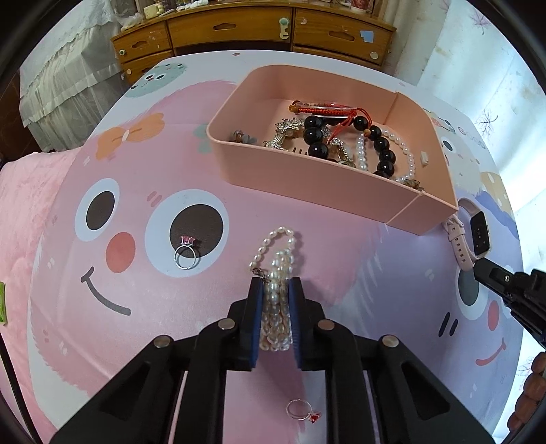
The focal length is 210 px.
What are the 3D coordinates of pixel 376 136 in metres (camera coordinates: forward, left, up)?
(0.159, -0.094, 0.086)

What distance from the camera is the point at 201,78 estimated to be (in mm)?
228

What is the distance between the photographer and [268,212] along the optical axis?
0.489 ft

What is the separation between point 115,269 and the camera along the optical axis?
131 mm

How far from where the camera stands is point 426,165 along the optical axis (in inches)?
5.53

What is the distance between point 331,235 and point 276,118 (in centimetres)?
12.7

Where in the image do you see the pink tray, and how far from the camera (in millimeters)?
[307,174], 123 millimeters

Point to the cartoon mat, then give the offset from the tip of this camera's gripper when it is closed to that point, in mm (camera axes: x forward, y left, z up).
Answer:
[137, 324], offset (-13, 96, -32)

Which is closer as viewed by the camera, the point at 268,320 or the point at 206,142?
the point at 268,320

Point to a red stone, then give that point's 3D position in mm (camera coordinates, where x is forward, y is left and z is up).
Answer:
(302,410), at (99, -20, -116)

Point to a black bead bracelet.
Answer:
(345,143)

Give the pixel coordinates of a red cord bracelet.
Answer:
[324, 108]

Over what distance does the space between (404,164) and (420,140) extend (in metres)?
0.031

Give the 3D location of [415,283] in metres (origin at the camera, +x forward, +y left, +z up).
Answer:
(0.129, -0.109, -0.040)

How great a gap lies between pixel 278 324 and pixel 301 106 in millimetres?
172

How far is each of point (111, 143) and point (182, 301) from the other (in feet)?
0.704

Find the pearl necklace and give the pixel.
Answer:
(277,270)

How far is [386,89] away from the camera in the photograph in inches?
5.86

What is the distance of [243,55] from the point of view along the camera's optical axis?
0.845 ft

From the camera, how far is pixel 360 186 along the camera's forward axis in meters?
0.118

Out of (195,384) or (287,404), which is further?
(287,404)

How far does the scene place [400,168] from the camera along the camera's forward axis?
0.163 meters
